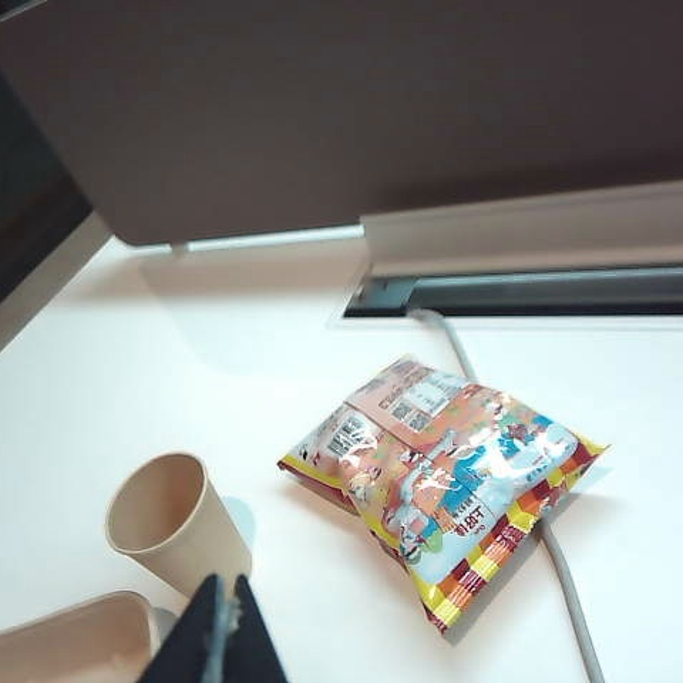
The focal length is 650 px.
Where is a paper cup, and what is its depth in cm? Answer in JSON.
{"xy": [162, 517], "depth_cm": 45.4}
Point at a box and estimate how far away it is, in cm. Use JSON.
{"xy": [69, 642], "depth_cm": 44.8}
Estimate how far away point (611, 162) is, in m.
0.55
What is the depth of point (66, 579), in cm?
52.6
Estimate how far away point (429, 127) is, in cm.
59.0
